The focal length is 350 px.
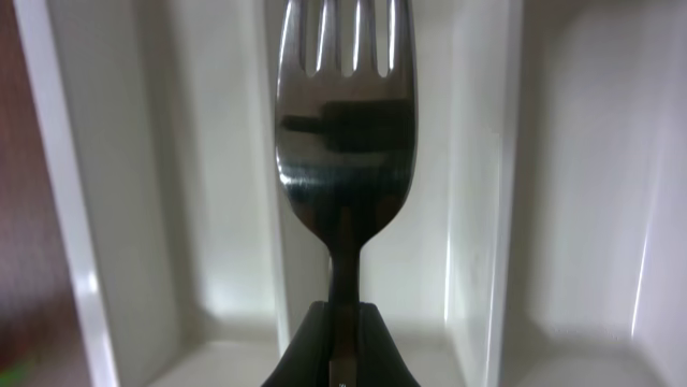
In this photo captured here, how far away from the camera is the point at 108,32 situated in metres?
0.181

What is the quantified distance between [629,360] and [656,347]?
0.051 feet

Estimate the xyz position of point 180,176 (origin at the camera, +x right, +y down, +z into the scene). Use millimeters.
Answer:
(-99, -9, 215)

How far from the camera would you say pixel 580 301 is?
0.202m

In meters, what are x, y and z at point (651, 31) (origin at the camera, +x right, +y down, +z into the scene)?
(0.157, -0.081, 0.175)

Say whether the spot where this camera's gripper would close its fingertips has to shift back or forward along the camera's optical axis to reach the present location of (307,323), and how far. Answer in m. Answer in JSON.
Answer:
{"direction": "back", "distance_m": 0.017}

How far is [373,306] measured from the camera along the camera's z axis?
8.8 cm

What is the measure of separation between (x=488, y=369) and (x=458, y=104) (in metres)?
0.137

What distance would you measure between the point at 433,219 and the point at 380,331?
0.137 m

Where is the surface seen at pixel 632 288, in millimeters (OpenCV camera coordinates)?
(169, 56, 199)

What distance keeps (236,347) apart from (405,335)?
11.1 centimetres

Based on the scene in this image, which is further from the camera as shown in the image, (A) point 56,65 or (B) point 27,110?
(B) point 27,110

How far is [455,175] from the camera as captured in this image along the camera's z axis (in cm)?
19.7

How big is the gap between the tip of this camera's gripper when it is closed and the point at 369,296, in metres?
0.128

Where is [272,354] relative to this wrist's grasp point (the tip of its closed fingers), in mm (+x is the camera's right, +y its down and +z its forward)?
(-44, 70, 130)

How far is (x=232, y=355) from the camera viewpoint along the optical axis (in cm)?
22.7

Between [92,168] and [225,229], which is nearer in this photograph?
[92,168]

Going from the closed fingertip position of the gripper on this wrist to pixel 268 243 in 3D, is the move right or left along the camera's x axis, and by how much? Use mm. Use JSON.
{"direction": "left", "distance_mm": 44}

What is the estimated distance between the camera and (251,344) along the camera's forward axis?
23.0 centimetres

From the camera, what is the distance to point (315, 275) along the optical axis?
0.665 feet

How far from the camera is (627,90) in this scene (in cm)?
18.0

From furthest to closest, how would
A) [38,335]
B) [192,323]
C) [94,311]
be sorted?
[38,335], [192,323], [94,311]

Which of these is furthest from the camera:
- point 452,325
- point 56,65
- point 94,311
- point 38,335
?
point 38,335

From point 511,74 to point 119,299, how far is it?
0.790 ft

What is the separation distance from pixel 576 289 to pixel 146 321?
25.5 centimetres

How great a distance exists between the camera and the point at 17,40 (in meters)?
0.214

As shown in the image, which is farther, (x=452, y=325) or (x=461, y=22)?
(x=452, y=325)
